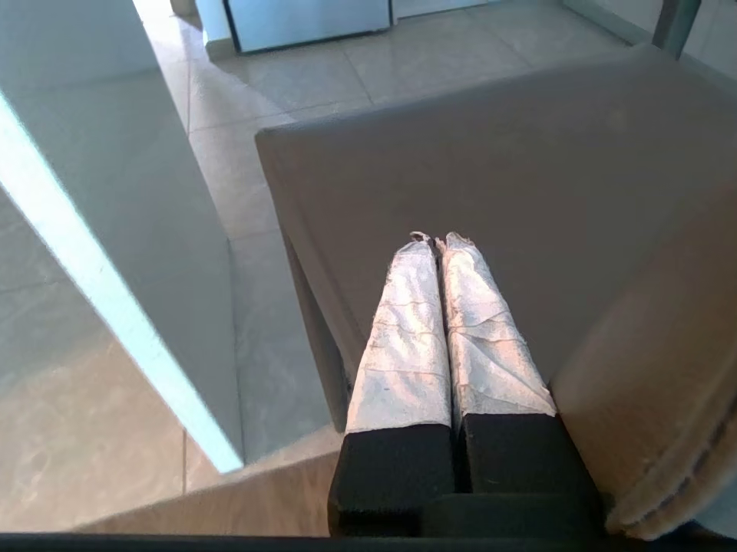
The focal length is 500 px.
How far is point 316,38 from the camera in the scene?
2.065 m

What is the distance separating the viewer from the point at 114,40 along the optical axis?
0.683 m

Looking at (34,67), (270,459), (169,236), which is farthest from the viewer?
(270,459)

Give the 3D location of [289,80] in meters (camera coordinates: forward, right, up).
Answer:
(1.886, -0.290, 0.732)

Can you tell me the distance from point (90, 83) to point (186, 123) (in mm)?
1226

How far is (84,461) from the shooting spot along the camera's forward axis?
87.5 centimetres

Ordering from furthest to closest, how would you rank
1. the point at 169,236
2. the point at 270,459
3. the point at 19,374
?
the point at 19,374
the point at 270,459
the point at 169,236

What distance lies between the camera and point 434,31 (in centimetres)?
212.0

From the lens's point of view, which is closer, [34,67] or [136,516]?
[34,67]

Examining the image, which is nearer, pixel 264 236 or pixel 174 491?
pixel 174 491

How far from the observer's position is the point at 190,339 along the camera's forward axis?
715mm

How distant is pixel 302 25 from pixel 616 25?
1197 millimetres

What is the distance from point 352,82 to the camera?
1.838m

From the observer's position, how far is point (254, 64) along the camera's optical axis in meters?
2.021

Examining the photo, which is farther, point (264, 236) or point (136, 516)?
point (264, 236)

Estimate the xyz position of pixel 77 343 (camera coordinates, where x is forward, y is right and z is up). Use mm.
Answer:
(1068, -606, -142)

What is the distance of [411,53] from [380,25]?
0.755ft

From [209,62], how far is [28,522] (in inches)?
70.06

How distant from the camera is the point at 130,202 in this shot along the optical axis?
0.596 metres

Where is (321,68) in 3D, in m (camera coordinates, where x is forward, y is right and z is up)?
(1.942, -0.179, 0.800)

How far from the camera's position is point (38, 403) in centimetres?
96.8

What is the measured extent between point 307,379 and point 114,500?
369 millimetres

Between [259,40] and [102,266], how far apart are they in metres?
1.802
